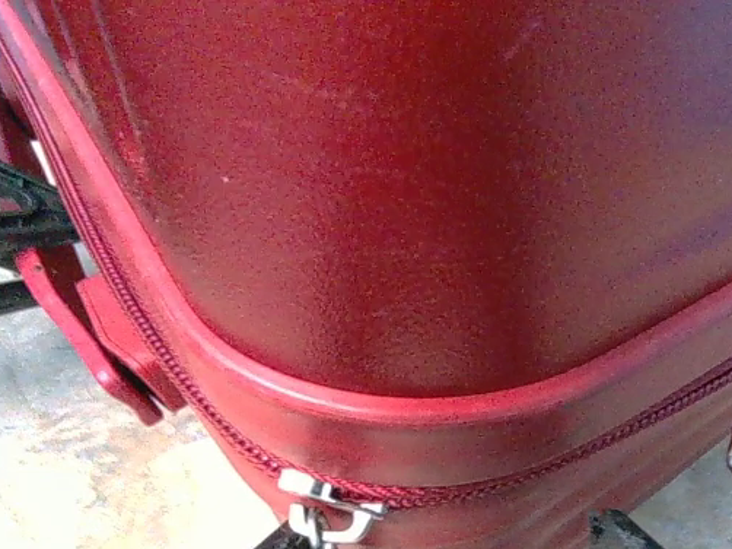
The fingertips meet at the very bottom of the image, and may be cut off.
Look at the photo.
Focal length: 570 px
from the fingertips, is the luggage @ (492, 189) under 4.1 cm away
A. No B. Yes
A.

